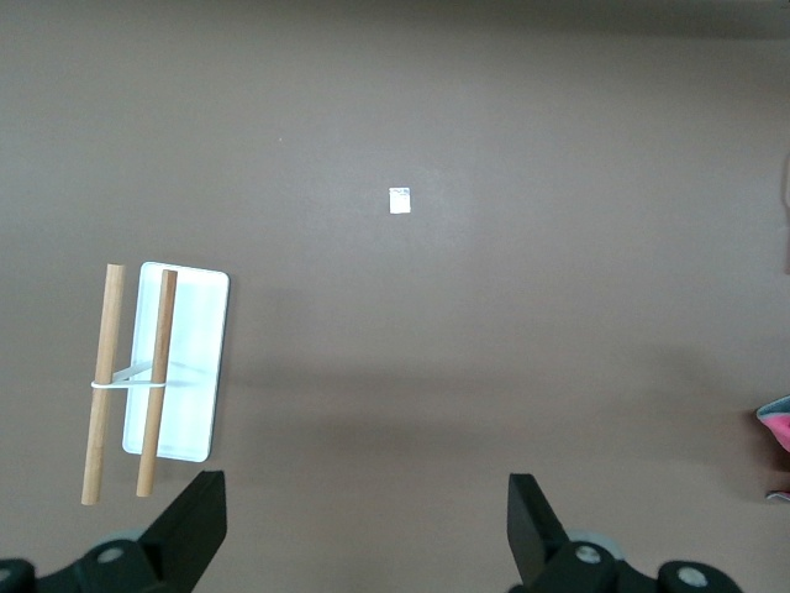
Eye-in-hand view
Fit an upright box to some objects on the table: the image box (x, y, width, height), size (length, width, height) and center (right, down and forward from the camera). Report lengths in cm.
white wooden paper towel holder: [83, 262, 147, 242], [23.9, 11.1, 13.2], [-27.1, 8.6, 52.8] cm

